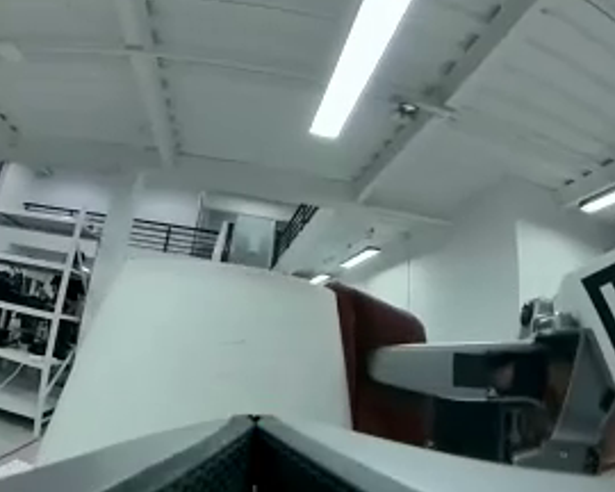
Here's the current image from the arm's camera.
### I need the actual distance from the shade located at <199, 347> to point <269, 67>, not the on-screen one. Answer in feet. A rough figure will do. Reply in plain English.
Measured in 3D, the distance from the shade located at <199, 347> to point <269, 67> is 8 ft.

### I need the actual distance from point <440, 322> to the cloth located at <370, 329>, not the on-screen one. Answer in feet. A rough figure will do. Reply in plain English.
Measured in 3D, the distance from point <440, 322> to the cloth located at <370, 329> is 13 ft.

### I need the actual distance from point <28, 304> to point <363, 7>, not the on-screen one. Answer in feet. A rough figure will do. Reply in plain English.
Measured in 3D, the distance from point <28, 304> to point <363, 7> is 11 ft.

### I need the actual distance from point <518, 115> to point <74, 160>, not the on-screen one. Answer in feet. A rough figure will do. Reply in plain English.
Measured in 3D, the distance from point <518, 115> to point <74, 160> is 13 ft.

### What is the distance between the camera and point <440, 322>? Answer in feet. A rough figure will do. Reply in plain English.
Point <440, 322> appears at a camera distance of 12 ft.

### Please determine whether point <74, 160> is closer to the camera than the shade located at <199, 347>.
No

### How far into the scene is point <518, 115>, counting from the camera? Answer in feet. A rough figure will do. Reply in plain English.
Point <518, 115> has a depth from the camera of 8 ft.

